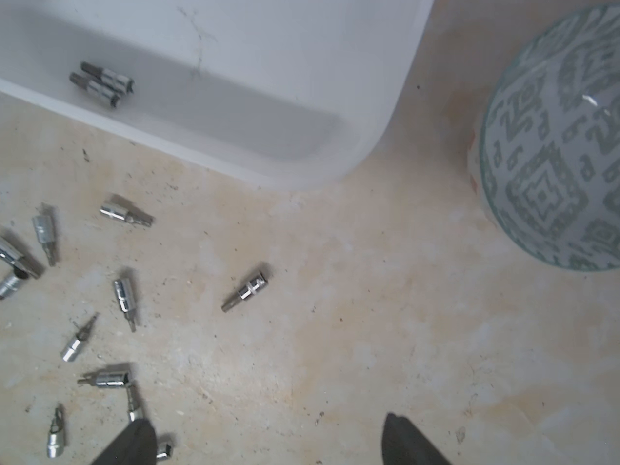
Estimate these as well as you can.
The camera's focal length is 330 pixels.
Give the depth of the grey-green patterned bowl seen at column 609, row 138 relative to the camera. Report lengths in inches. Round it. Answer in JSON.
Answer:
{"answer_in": 9}
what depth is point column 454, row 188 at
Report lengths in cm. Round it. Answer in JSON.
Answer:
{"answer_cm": 23}
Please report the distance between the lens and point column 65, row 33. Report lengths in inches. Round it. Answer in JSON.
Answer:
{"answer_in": 8}
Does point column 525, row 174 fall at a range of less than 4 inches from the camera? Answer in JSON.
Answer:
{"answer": false}
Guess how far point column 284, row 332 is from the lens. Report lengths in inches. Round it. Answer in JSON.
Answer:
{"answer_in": 9}
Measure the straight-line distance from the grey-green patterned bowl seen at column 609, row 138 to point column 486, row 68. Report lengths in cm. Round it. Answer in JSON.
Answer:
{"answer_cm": 8}
